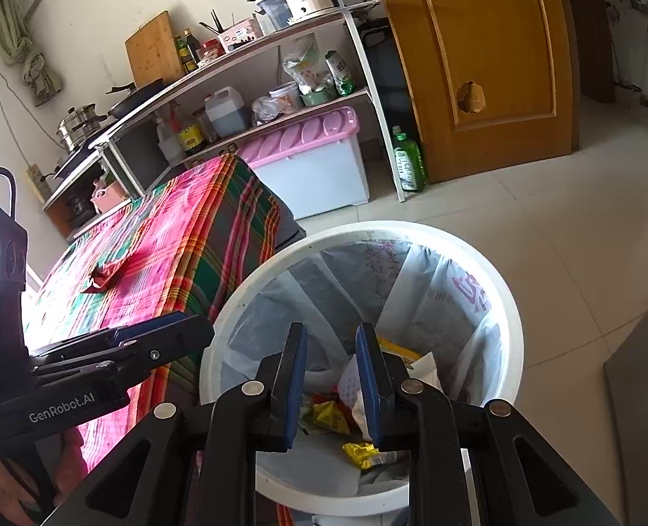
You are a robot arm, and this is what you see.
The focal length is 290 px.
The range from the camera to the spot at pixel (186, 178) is 18.1 in.
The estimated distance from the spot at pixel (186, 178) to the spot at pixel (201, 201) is 6.1 in.
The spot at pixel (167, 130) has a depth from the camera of 42.3 in.
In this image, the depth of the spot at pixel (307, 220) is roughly 44.8 in.
